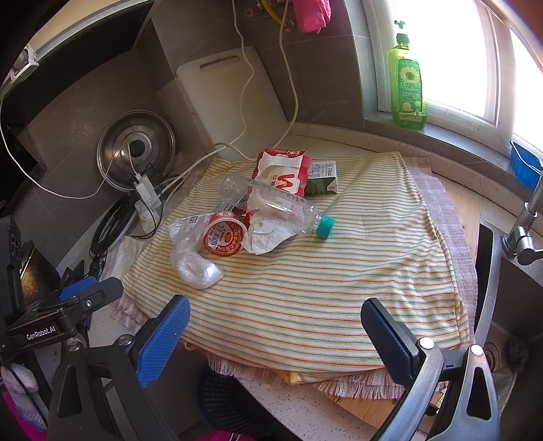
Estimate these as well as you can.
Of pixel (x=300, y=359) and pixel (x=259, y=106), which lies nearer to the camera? pixel (x=300, y=359)
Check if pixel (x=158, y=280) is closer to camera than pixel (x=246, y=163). yes
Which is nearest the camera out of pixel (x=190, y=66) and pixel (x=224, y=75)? pixel (x=190, y=66)
